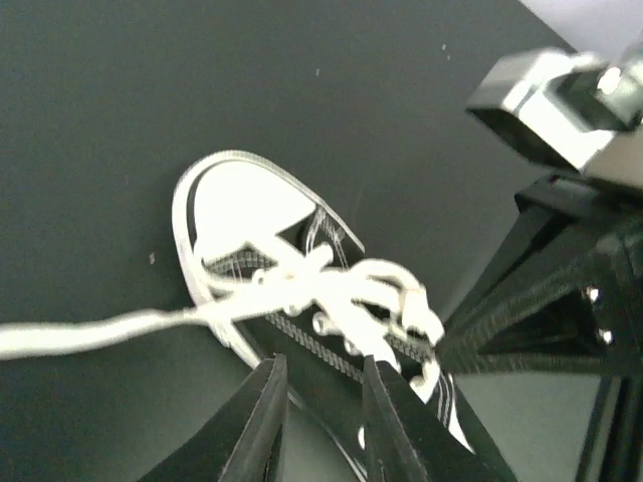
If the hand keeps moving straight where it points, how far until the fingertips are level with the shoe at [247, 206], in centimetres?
10.9 cm
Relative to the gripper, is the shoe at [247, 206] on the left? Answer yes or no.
yes
